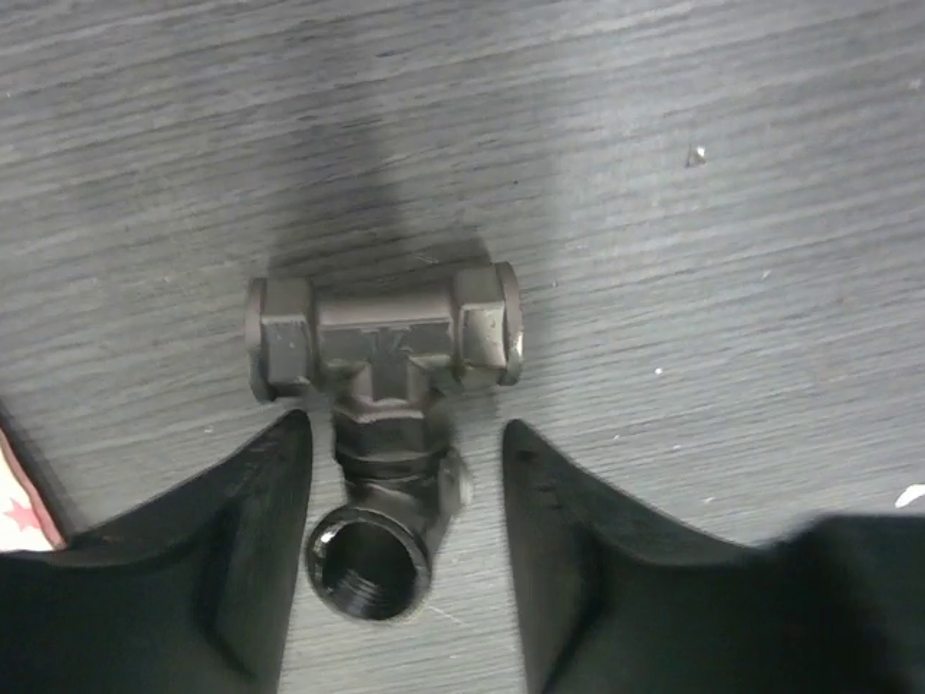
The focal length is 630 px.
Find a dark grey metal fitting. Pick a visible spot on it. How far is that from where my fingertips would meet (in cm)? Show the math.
Where the fingertips would meet: at (404, 425), depth: about 14.9 cm
Dark grey metal fitting: at (380, 362), depth: about 12.1 cm
Ahead = object depth - fingertip depth = 12.1 - 14.9 = -2.8 cm
Right of the fingertips: about -0.4 cm
Down from the fingertips: about -1.6 cm
Straight-line distance = sqrt(ahead^2 + right^2 + down^2) = sqrt((-2.8)^2 + (-0.4)^2 + (-1.6)^2) = 3.2 cm
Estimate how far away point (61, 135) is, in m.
0.120
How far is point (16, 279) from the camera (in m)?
0.133
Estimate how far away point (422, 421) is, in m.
0.124
